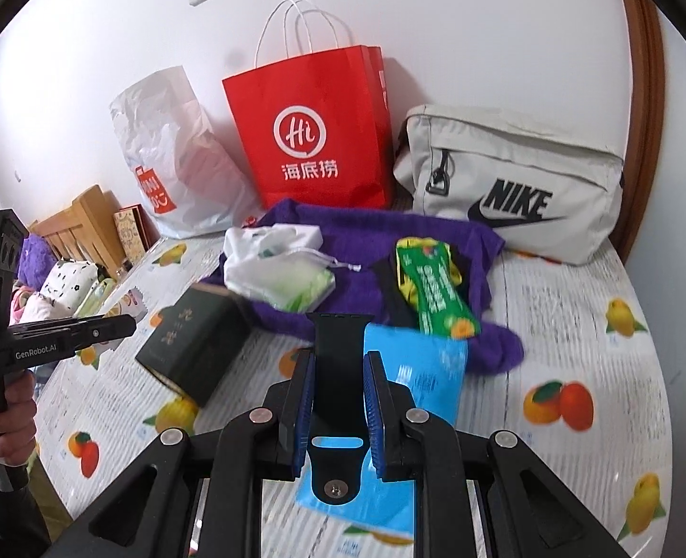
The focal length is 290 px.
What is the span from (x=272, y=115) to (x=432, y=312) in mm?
360

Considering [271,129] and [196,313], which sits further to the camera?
[271,129]

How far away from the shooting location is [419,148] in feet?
1.232

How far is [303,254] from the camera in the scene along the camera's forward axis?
0.361m

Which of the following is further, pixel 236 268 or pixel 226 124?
pixel 226 124

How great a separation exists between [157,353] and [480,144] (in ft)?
1.466

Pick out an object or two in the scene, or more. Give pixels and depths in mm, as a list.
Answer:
- white Miniso bag [176,161]: 392 mm
- blue tissue pack [421,366]: 203 mm
- green snack packet [433,290]: 277 mm
- purple sweater [381,237]: 418 mm
- red paper bag [314,133]: 393 mm
- crumpled white bag [276,247]: 376 mm

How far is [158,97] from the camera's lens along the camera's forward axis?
0.327 metres

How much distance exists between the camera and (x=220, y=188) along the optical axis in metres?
0.467

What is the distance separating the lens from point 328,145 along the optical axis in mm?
403

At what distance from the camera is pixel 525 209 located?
12.53 inches

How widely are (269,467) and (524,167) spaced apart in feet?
1.309

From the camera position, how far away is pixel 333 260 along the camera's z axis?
14.34 inches

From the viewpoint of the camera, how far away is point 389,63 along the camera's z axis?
0.388 metres

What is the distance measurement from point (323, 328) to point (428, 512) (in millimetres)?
98

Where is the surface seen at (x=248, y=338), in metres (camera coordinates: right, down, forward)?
(-0.111, 0.069, 0.326)

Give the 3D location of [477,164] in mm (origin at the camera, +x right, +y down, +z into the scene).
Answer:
(173, -148, 328)
